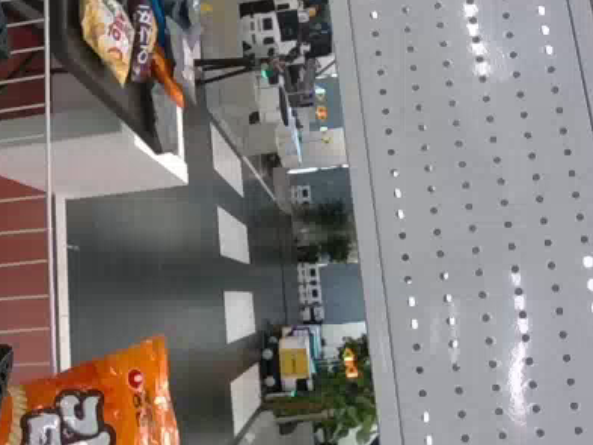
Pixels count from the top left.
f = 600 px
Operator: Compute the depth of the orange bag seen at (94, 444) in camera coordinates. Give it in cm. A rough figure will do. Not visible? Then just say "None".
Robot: Depth: 40 cm.
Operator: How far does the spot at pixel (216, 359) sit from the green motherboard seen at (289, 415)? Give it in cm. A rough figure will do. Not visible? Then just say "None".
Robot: None
